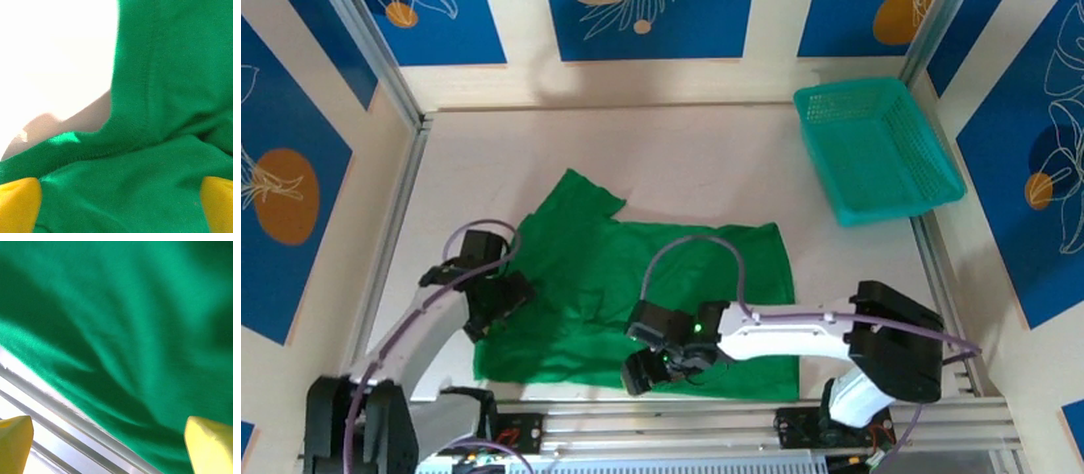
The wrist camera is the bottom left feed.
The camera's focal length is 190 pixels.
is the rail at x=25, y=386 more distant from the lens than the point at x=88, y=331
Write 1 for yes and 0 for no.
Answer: 1
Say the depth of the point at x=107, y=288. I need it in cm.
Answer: The point at x=107, y=288 sits about 10.0 centimetres away.
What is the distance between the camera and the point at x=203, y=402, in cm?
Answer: Somewhere near 10.5 centimetres.
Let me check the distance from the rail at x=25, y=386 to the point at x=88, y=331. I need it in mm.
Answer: approx 73 millimetres
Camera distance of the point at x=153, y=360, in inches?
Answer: It's about 4.1 inches away.
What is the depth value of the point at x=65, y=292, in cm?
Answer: Depth: 10.9 centimetres.
